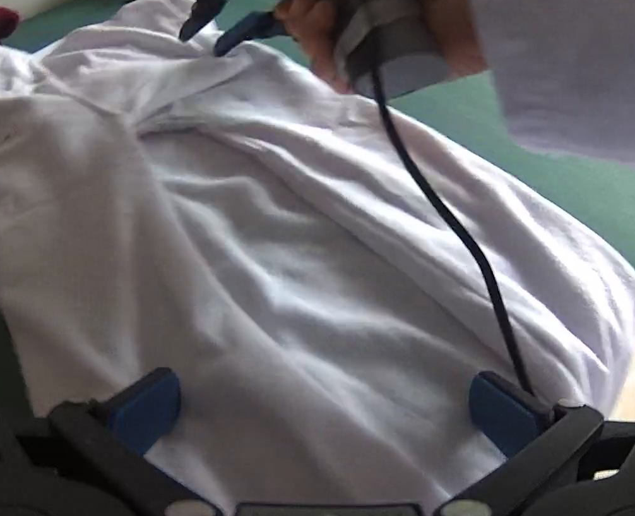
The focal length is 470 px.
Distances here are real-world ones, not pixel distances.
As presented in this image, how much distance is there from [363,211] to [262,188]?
0.169 ft

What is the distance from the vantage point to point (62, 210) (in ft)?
0.69

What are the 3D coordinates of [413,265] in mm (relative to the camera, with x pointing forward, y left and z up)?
(186, -38, -3)

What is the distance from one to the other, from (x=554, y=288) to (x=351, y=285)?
0.09m

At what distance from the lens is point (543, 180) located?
24.4 cm

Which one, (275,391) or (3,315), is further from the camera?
(3,315)

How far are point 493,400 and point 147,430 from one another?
0.10 m

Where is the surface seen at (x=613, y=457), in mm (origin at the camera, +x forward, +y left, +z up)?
(80, -63, -43)

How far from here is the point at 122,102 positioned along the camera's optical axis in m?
0.28

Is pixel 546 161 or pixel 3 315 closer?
pixel 3 315

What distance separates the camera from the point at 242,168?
0.24 metres

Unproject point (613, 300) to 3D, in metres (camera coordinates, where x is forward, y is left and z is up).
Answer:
(0.175, -0.127, -0.018)

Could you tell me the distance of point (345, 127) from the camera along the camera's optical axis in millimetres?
260

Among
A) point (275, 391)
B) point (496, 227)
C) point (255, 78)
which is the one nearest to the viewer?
point (275, 391)

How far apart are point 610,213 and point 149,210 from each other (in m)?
0.24

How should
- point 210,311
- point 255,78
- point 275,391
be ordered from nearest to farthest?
point 275,391 < point 210,311 < point 255,78

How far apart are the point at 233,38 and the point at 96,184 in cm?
15.9

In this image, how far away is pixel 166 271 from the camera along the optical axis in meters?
0.19

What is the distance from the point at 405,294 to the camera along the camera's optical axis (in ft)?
0.59

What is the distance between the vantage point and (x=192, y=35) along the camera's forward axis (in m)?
0.31

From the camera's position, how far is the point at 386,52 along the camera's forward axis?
0.584 feet

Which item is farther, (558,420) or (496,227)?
(496,227)

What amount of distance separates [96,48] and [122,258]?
271mm
